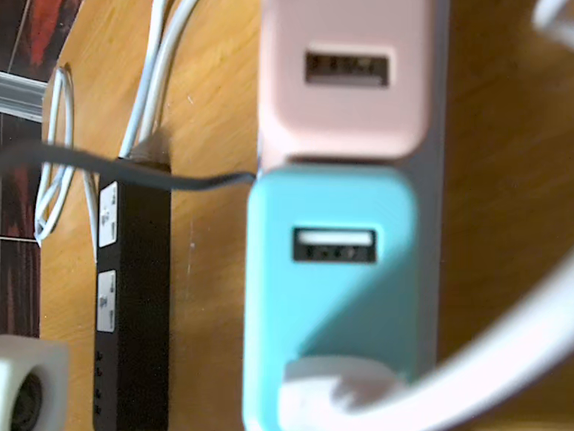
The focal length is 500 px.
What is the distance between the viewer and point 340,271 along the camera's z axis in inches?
3.08

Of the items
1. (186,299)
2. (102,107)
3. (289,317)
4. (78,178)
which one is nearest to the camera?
(289,317)

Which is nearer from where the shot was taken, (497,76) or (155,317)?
(497,76)

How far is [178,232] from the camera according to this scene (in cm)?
29.4

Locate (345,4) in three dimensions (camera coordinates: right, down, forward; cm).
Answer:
(1.0, -3.2, 8.8)

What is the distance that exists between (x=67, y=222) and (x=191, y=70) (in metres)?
0.301

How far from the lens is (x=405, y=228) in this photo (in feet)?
0.260

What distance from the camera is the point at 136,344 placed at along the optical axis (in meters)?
0.281

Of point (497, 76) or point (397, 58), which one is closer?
point (397, 58)

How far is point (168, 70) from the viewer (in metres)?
0.326

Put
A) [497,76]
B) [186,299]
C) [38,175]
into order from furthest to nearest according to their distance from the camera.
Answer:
[38,175] > [186,299] > [497,76]

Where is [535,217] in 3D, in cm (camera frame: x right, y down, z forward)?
(6.1, 0.1, 12.2)

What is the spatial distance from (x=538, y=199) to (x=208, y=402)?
0.187 m

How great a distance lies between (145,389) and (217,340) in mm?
68

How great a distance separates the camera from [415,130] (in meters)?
0.085

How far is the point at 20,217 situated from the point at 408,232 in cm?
75.0

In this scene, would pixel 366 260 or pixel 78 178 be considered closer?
pixel 366 260

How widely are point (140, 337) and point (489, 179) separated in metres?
0.217

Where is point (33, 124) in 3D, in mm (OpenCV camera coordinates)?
(-374, -121, 759)

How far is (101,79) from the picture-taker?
45.5cm

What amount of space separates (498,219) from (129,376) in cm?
22.3

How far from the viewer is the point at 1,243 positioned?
69.2 centimetres

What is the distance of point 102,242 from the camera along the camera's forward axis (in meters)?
0.310
